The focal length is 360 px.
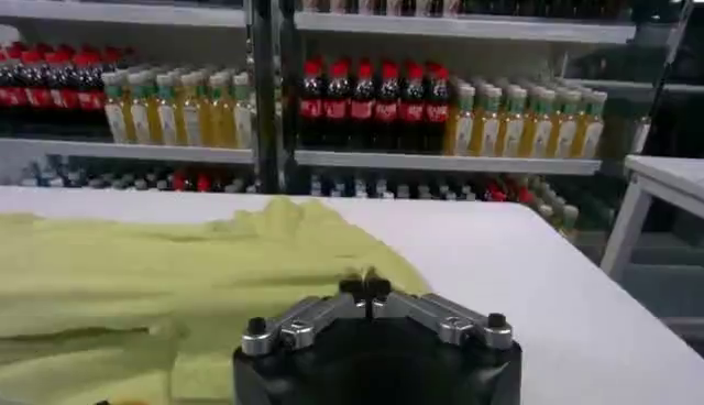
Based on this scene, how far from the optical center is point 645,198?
2.951 feet

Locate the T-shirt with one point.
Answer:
(132, 275)

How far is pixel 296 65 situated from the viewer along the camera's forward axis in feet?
3.233

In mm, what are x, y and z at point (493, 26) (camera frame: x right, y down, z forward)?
(359, -468, 921)

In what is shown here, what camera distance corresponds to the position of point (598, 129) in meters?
1.035

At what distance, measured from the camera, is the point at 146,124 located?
1009 mm

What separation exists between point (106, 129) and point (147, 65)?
250 mm

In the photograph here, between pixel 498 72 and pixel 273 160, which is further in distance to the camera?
pixel 498 72

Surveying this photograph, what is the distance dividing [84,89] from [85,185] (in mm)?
313

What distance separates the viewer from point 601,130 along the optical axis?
1.036 metres

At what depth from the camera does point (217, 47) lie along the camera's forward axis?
4.004ft

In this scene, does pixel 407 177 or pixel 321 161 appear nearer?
pixel 321 161

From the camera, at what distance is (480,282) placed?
0.370 metres

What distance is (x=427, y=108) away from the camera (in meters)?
1.007

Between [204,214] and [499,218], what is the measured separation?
41.1 cm

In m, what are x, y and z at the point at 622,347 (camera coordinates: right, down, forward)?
(0.221, 0.115, 0.292)

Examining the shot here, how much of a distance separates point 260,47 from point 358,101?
293 mm

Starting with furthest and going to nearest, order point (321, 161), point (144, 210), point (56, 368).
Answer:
point (321, 161) > point (144, 210) > point (56, 368)
